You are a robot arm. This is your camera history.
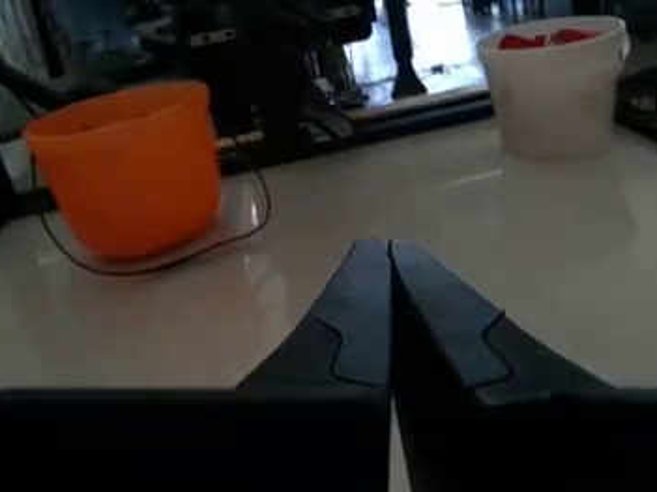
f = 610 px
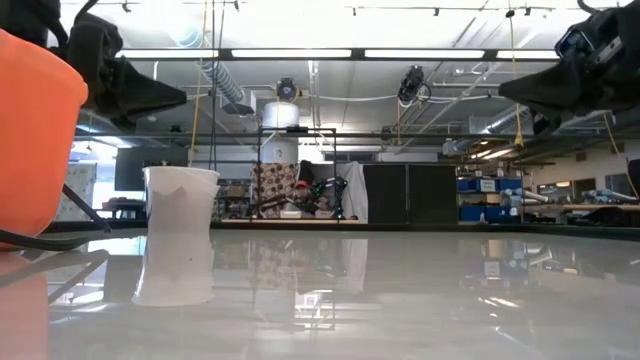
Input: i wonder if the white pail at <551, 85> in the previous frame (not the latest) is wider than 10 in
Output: no
